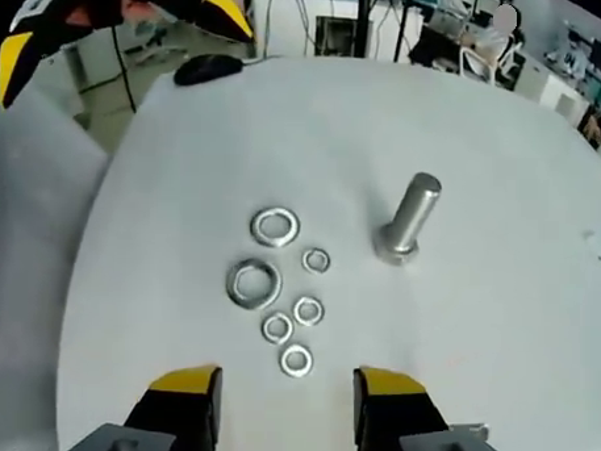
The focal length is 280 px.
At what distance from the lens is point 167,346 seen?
14.3 centimetres

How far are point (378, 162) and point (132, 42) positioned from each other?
3979 mm

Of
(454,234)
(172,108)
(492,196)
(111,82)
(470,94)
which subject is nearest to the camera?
(454,234)

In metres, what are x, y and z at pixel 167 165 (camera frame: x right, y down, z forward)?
(-0.128, -0.061, 0.246)

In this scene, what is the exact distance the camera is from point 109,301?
6.16 inches

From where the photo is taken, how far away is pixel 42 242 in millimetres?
166

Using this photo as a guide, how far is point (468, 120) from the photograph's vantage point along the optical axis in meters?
0.349

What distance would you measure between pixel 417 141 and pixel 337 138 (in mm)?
96

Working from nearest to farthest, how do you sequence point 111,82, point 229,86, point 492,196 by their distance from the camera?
1. point 492,196
2. point 229,86
3. point 111,82

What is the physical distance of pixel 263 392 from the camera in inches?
5.17

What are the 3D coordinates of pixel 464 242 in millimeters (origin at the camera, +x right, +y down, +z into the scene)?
(137, 11, 203)

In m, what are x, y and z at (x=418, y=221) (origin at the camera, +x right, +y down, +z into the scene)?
(0.072, -0.003, 0.158)

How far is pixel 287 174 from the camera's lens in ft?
0.782

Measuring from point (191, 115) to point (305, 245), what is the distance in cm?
23.3

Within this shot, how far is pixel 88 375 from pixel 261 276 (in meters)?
0.138

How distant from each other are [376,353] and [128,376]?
0.152 m

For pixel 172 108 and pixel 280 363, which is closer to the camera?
pixel 280 363

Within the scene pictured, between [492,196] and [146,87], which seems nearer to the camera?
[492,196]

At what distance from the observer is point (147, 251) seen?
7.24 inches

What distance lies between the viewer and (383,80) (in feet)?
1.304

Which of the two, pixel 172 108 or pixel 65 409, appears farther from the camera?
pixel 172 108

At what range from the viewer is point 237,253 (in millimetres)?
187

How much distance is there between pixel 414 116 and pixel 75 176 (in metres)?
0.408
